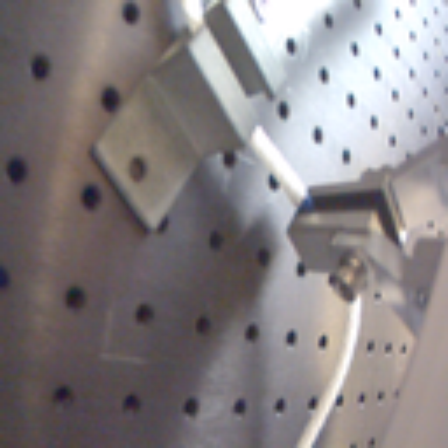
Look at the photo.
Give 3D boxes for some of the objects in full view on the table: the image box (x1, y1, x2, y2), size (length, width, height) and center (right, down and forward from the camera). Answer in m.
metal bracket: [94, 28, 256, 231], [0.041, 0.030, 0.029], [-0.015, -0.022, 0.112] m

